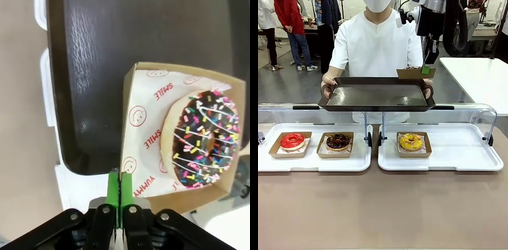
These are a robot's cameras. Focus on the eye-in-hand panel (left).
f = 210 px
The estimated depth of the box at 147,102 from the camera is 17.0 cm.
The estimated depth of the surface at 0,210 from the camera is 50.9 cm.
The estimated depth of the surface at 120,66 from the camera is 27.2 cm.
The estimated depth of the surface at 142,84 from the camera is 16.6 cm.
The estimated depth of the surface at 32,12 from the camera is 39.1 cm.
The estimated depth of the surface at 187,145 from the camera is 16.9 cm.
